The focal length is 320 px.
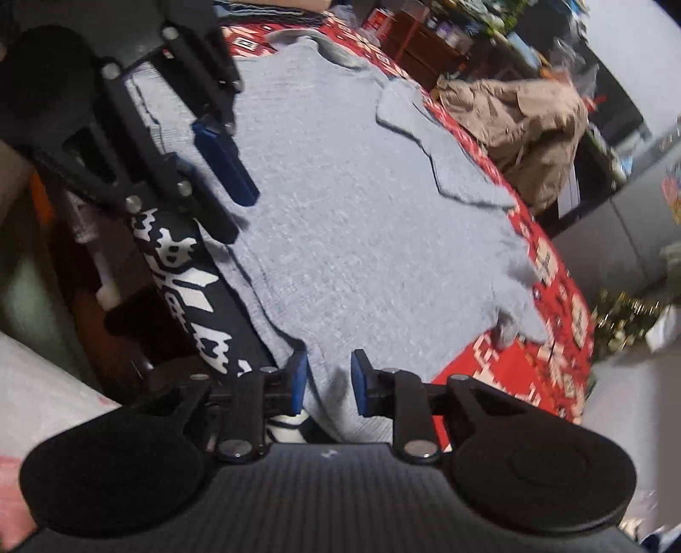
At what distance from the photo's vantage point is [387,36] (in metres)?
1.57

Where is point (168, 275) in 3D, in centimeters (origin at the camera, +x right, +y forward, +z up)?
(-9.6, 17.2, 0.2)

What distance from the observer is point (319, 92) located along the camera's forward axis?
1.042 feet

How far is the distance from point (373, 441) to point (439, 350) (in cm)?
9.1

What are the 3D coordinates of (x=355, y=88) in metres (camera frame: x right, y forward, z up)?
(0.036, 0.366, 0.255)

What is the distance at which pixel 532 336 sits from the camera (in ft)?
1.00

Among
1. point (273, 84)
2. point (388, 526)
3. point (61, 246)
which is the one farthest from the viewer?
point (61, 246)

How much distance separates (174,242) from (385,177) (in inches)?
8.15

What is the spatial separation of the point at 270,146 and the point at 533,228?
468mm

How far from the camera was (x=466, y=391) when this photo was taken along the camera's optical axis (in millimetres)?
81

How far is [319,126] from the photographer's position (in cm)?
28.6

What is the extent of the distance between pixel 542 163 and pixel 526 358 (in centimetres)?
96.3

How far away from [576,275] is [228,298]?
1735mm

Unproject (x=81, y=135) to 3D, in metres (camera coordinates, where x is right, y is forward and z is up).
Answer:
(-0.087, 0.076, 0.051)

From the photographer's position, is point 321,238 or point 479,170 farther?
point 479,170

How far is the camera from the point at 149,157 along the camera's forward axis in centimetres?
10.5

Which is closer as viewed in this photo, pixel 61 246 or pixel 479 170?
pixel 479 170

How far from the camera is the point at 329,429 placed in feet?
0.55

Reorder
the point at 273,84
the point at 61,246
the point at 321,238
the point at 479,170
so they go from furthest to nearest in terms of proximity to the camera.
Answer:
the point at 61,246 > the point at 479,170 > the point at 273,84 > the point at 321,238

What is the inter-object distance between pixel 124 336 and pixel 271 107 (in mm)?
468

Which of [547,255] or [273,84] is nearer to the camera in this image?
[273,84]

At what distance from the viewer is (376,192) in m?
0.28

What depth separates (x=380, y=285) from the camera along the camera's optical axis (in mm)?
229
